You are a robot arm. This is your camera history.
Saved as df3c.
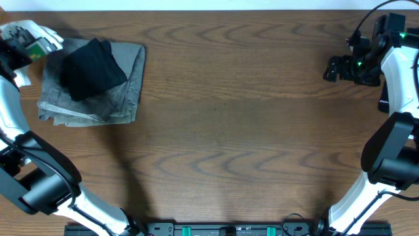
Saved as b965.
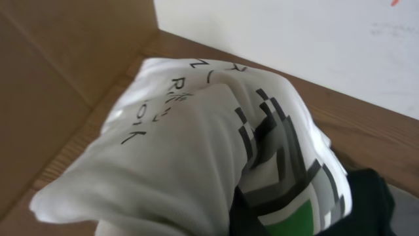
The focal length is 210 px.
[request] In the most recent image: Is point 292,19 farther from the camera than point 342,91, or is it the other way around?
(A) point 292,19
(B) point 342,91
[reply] B
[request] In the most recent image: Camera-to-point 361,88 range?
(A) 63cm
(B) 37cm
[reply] B
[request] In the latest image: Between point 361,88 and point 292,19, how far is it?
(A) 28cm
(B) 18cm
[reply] B
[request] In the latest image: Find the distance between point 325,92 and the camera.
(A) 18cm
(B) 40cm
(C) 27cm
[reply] B
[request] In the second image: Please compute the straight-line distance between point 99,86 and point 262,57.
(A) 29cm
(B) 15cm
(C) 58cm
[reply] A
